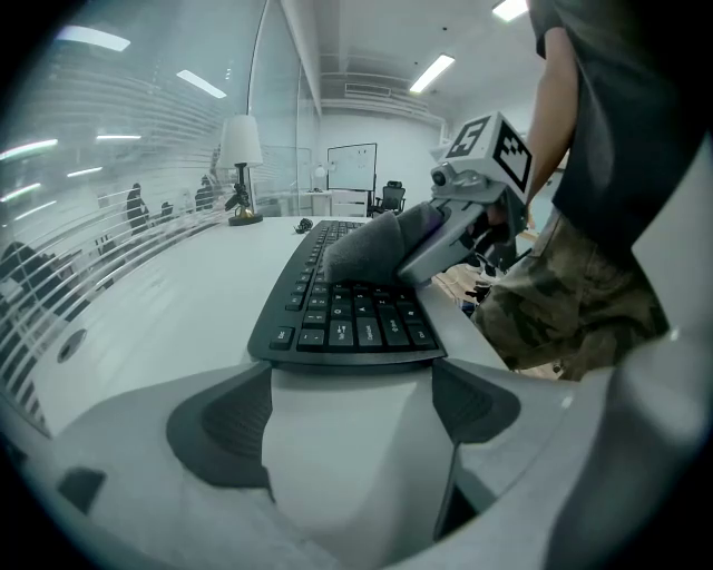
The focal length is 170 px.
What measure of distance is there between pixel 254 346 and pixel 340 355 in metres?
0.056

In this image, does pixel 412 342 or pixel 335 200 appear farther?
pixel 335 200

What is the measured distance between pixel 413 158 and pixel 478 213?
429.2cm

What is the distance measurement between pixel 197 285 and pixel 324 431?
0.246 metres

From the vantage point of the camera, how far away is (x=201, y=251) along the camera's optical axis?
301 mm

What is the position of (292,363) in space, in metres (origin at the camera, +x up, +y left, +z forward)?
(-0.049, 0.037, 0.092)

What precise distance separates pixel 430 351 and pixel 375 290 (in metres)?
0.077

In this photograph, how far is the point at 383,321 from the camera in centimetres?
12.6

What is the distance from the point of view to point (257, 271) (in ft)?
0.745

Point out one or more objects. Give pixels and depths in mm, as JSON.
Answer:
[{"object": "cloth", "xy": [368, 247], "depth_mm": 145}, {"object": "keyboard", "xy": [344, 318], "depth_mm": 125}]

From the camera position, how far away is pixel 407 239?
148mm

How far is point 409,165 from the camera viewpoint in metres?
3.255

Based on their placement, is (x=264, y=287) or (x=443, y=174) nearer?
(x=443, y=174)

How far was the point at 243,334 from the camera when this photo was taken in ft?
0.412

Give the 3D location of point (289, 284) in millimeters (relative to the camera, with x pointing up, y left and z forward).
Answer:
(-2, 65, 159)

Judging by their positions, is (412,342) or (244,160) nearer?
(412,342)

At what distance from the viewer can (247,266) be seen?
24.0 cm

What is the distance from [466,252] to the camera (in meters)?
0.136
